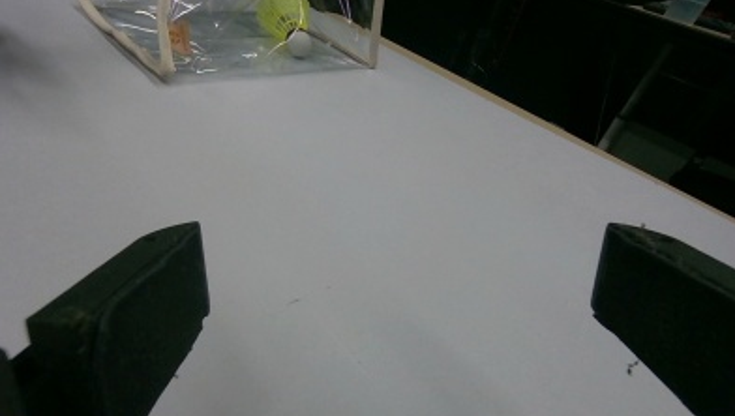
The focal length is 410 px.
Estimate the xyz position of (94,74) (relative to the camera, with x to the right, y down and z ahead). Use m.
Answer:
(-0.219, -0.108, 0.325)

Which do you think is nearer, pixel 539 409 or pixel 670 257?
pixel 670 257

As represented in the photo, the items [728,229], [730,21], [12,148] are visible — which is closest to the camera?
[12,148]

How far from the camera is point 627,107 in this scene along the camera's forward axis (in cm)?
147.3

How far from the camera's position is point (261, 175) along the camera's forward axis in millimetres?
268

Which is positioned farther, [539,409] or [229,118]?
[229,118]

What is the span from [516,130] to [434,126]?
0.348 feet

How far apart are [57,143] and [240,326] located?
0.580 feet

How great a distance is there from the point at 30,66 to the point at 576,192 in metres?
0.45

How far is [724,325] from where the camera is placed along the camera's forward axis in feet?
0.21

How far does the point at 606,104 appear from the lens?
1653mm

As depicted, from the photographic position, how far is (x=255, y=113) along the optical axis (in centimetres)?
33.6

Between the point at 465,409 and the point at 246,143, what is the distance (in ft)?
0.73

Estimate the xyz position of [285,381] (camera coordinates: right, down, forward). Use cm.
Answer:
(-3.3, 7.0, 16.2)

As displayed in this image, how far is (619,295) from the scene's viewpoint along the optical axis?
0.271 feet

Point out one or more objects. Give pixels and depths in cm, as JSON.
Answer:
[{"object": "bag", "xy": [222, 32], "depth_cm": 45.3}, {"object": "shuttlecock", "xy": [282, 12], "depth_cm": 45.9}]

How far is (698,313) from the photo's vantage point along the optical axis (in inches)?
2.65

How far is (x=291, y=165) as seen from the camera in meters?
0.29
